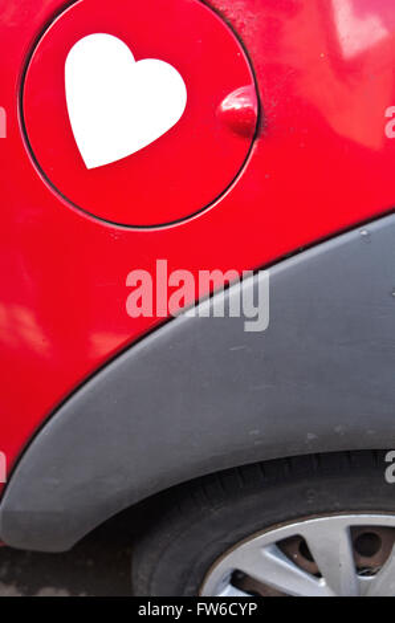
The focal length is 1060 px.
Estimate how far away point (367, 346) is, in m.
0.899
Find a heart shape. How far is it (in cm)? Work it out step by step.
Location: (118, 98)
Endpoints: (84, 37), (145, 146)
Size in the image = sqrt((145 - 84)^2 + (146 - 37)^2) = 125 px
Actual size: about 10.1 cm
Depth = focal length * actual size / size in the image = 1060 * 10.1 / 125 = 85.6 cm
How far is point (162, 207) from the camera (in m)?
0.888
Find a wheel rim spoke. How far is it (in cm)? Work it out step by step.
Location: (280, 573)
Endpoints: (243, 556), (329, 594)
Size in the image = sqrt((329 - 243)^2 + (594 - 556)^2) = 94 px
Actual size: about 9.2 cm
Depth = focal length * actual size / size in the image = 1060 * 9.2 / 94 = 103.7 cm
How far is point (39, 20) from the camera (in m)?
0.861
